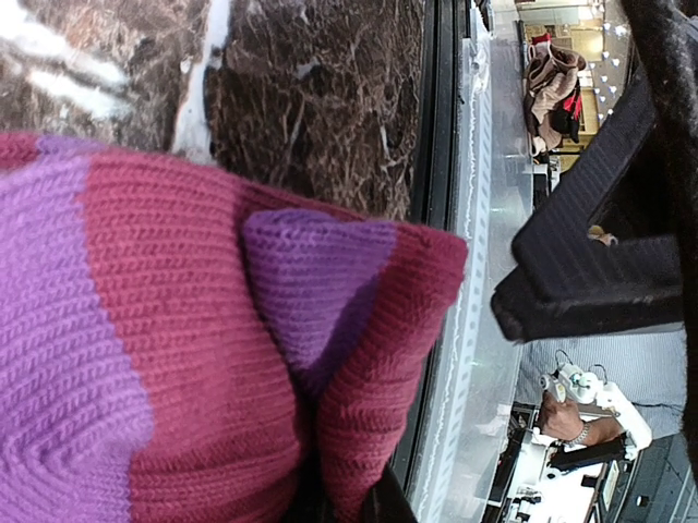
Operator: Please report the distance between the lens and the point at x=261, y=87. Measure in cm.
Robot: About 7.2 centimeters
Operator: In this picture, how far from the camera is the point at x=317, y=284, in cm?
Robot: About 6.3 centimeters
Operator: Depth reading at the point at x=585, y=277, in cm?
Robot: About 6.0 centimeters
